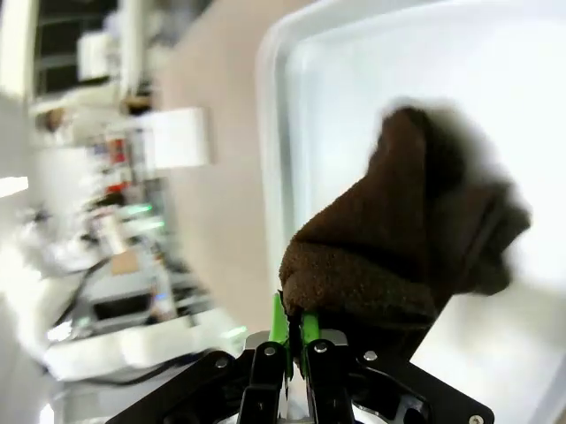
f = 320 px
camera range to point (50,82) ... 3.628 m
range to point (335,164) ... 0.281 m
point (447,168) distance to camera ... 0.185 m
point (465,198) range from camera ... 0.160 m
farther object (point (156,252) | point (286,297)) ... point (156,252)
